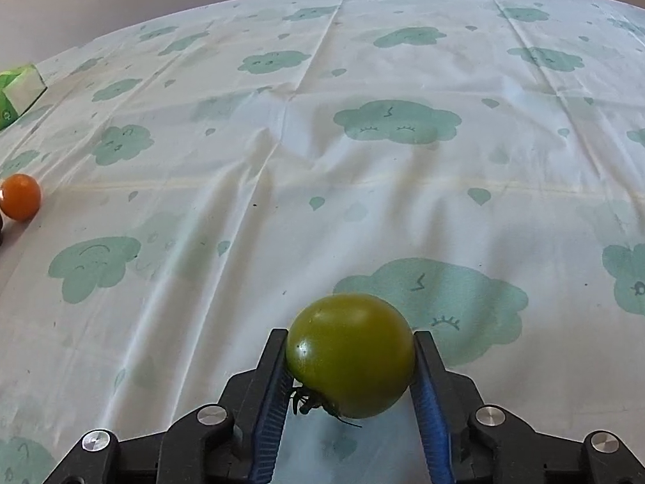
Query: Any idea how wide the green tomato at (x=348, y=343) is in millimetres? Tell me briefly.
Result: 35 millimeters, roughly.
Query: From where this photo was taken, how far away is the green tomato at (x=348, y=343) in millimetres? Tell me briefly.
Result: That's 96 millimeters.
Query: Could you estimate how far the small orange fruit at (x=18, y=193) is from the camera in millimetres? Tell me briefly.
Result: It's 206 millimeters away.
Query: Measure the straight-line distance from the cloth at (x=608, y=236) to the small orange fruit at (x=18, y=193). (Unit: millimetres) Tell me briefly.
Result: ~359 millimeters
